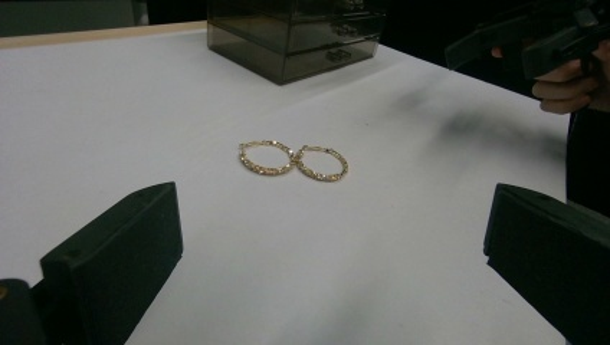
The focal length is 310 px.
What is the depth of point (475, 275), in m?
0.198
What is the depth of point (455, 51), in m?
0.322
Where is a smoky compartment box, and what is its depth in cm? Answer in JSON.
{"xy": [292, 39], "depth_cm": 33.1}
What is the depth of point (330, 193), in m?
0.233
